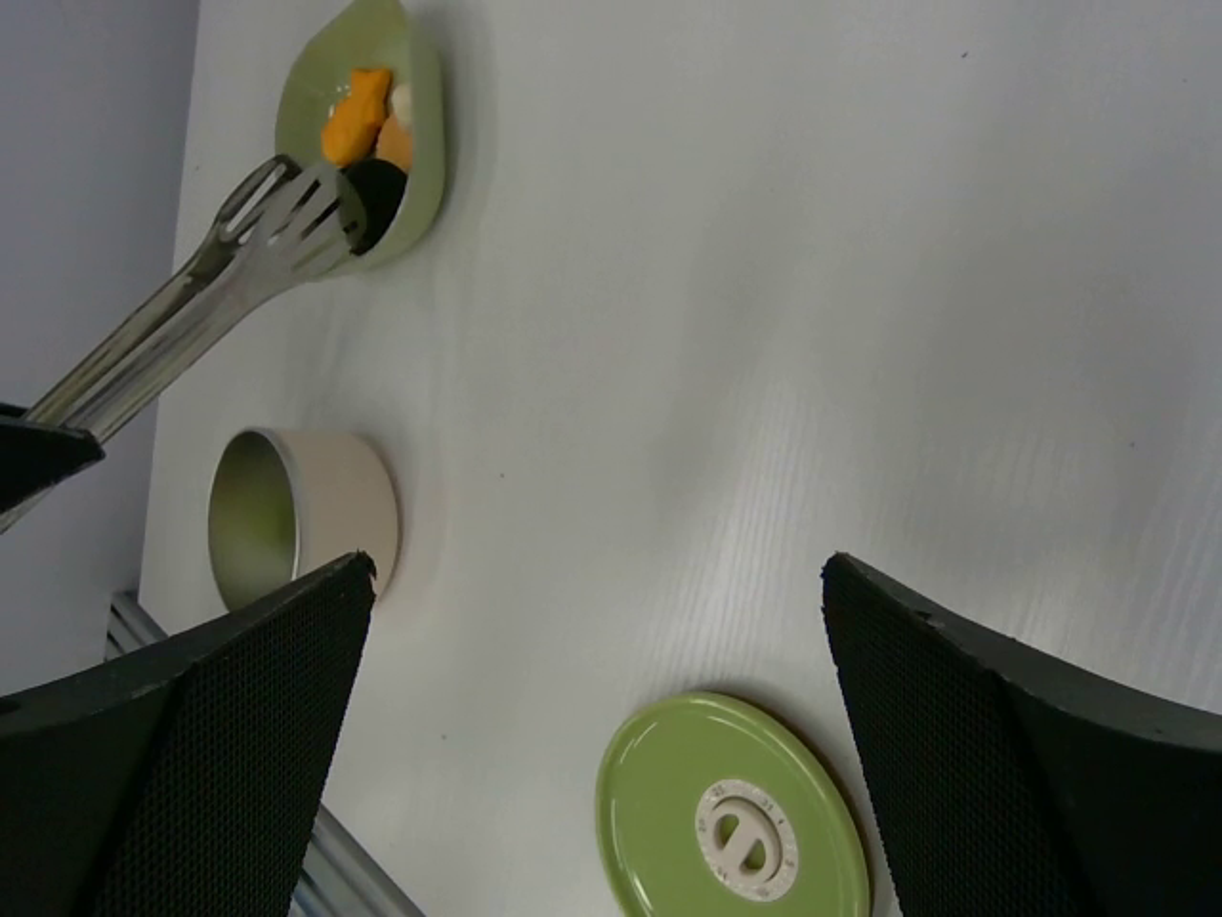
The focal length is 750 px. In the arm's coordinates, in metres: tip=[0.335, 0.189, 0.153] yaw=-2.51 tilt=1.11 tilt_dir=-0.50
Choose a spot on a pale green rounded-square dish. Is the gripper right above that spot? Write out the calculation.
Pale green rounded-square dish: pixel (371, 37)
Going straight down, the gripper lands at: (858, 547)
Gap right in the image ≈ -0.271 m
Gap up in the image ≈ 0.285 m
Image right, in the arm's axes = (cos(yaw), sin(yaw)) = (cos(-2.51), sin(-2.51)) = (-0.807, -0.590)
Image up, in the arm's axes = (-sin(yaw), cos(yaw)) = (0.590, -0.807)
Move = gap right × image right + gap up × image up = -0.271 × (-0.807, -0.590) + 0.285 × (0.590, -0.807) = (0.387, -0.070) m
New position = tip + move = (0.335, 0.189) + (0.387, -0.070) = (0.722, 0.119) m
Distance to move = √(0.387² + (-0.070)²) = 0.393 m
Lined up (within 0.02 m)? 0.393 ≥ 0.02, so no
